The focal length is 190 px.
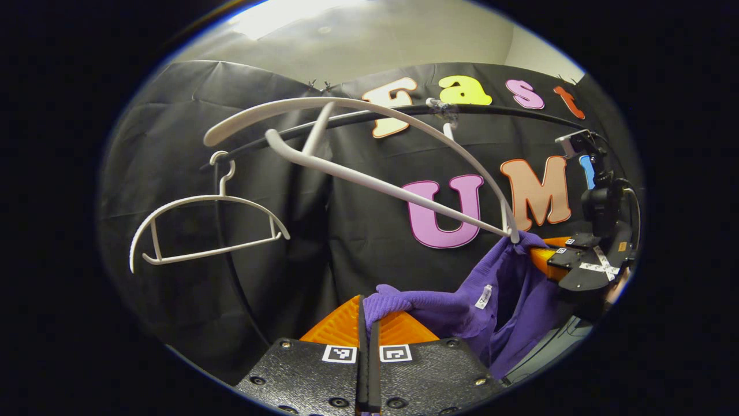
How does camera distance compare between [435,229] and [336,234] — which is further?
[336,234]

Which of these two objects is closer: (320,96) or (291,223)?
(291,223)

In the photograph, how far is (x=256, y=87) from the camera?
0.501 m

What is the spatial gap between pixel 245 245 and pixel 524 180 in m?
0.798

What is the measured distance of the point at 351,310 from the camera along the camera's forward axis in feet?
0.354

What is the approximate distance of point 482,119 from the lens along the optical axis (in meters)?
0.525

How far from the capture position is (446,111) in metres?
0.191

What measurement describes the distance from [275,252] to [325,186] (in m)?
0.388

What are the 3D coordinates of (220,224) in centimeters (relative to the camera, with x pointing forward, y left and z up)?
(23.4, 24.3, -2.8)

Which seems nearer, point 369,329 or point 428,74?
point 369,329

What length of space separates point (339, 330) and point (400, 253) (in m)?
0.618

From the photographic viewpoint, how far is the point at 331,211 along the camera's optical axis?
2.645 feet

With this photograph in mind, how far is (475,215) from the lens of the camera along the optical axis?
55.6cm

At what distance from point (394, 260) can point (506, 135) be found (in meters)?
0.697

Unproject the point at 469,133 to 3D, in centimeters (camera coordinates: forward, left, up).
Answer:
(54.9, -36.9, 31.3)

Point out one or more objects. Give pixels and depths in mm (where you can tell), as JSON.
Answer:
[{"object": "white hanger", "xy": [374, 184]}, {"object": "purple knit garment", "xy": [507, 289]}, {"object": "black rail", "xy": [507, 110], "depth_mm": 178}]

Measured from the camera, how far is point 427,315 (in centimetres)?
11.5

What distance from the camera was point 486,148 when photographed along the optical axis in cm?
52.0
